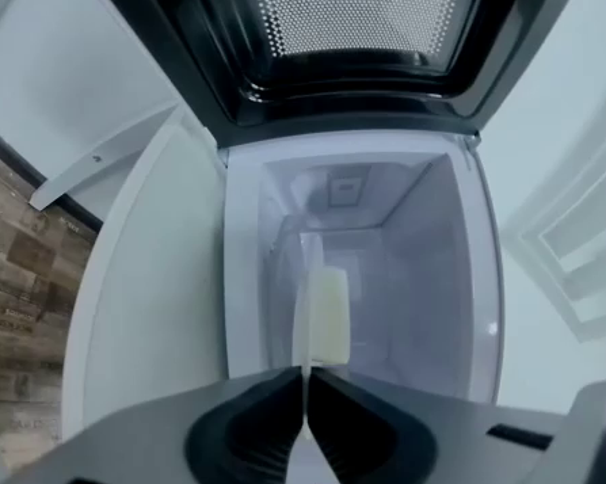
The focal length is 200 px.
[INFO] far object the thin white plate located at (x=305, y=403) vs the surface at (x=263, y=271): surface at (x=263, y=271)
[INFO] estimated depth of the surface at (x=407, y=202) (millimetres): 254
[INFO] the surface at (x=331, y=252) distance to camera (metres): 0.40
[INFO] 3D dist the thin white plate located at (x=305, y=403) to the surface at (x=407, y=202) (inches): 10
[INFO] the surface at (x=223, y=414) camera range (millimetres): 51
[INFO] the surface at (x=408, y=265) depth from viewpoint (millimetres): 263
